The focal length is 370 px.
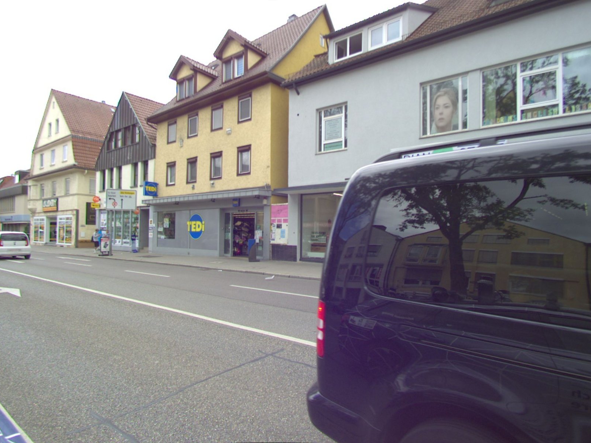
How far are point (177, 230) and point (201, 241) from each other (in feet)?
7.97

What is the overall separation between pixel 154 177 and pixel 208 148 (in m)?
5.77

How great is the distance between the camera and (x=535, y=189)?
4.99 ft

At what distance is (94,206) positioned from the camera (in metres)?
28.6

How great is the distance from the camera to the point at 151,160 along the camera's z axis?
24.4 metres

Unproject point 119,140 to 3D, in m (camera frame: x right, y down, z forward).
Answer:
(-13.51, -6.06, 27.56)

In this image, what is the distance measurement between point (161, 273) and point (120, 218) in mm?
16488

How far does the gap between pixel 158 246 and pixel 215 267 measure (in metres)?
9.62

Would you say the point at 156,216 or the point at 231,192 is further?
the point at 156,216

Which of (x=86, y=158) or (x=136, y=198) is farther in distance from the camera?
(x=86, y=158)

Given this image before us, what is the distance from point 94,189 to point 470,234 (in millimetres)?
37173

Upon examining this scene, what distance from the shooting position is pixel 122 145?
1060 inches

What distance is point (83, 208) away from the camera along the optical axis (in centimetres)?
3219

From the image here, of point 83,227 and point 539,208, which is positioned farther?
point 83,227

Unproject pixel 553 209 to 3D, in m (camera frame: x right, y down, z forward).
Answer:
(0.98, -0.04, 1.46)

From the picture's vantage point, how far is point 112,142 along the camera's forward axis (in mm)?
28630

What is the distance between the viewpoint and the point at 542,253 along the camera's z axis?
2651 millimetres

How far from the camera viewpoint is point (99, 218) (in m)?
29.2

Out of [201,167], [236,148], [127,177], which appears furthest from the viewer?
[127,177]

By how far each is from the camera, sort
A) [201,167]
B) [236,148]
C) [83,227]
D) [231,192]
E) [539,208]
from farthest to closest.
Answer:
[83,227]
[201,167]
[236,148]
[231,192]
[539,208]

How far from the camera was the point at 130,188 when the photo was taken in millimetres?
26075

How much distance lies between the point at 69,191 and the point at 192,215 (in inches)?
746

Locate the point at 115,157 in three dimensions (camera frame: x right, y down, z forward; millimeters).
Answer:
(-13816, -4784, 27428)
